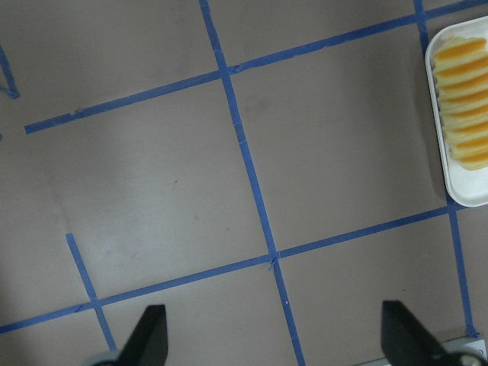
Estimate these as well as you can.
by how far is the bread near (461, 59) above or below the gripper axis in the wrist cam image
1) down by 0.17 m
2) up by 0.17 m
2) up by 0.17 m
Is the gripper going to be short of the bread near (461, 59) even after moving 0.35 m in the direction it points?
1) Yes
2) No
2) No
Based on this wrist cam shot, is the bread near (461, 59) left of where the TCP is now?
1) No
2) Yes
1) No
